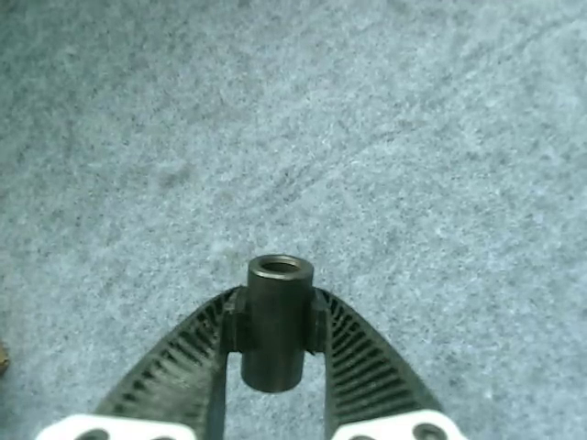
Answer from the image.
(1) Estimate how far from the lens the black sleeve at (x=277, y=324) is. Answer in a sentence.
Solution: The camera is 11.3 cm from the black sleeve at (x=277, y=324).
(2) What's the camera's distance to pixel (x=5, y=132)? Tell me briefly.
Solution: About 22.3 cm.
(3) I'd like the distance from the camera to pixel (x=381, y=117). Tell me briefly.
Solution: 17.4 cm.
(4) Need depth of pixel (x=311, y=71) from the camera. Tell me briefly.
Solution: Looks like 18.7 cm.
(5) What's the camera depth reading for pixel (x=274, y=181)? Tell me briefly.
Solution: Estimated at 18.0 cm.
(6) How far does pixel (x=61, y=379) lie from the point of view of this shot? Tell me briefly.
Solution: About 18.3 cm from the camera.
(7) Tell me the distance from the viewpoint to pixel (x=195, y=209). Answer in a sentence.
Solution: It's roughly 18.6 cm from the lens.
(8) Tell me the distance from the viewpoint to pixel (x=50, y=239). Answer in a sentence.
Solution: I'd say 20.1 cm.
